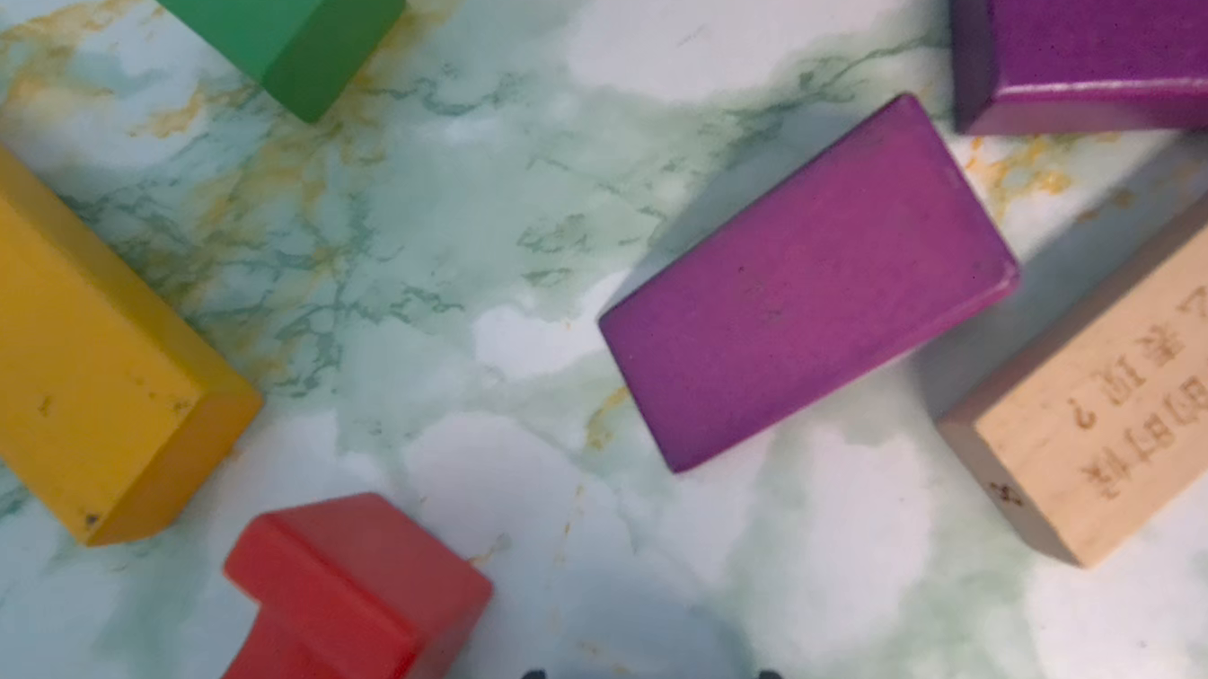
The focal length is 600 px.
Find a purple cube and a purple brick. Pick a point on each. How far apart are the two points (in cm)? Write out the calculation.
Purple cube: pixel (1188, 16), depth ≈ 9.2 cm
Purple brick: pixel (865, 255), depth ≈ 8.9 cm
Gap in the image plane ≈ 6.1 cm
Depth gap = 9.2 - 8.9 = 0.3 cm
Straight-line distance = sqrt(gap in the image plane^2 + depth gap^2) = sqrt(6.1^2 + 0.3^2) = 6.1 cm
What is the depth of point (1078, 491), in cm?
8.6
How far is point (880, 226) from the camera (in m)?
0.087
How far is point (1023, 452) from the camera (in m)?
0.087
